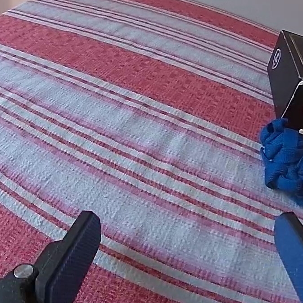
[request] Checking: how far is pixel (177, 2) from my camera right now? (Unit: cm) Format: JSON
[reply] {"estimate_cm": 34.3}
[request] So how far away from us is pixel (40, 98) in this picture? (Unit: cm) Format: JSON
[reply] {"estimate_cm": 18.7}
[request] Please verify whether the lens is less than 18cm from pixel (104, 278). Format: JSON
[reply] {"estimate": true}
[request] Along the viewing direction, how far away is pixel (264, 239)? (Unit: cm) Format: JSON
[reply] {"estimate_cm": 13.6}
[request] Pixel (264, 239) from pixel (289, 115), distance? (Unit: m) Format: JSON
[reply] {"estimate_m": 0.098}
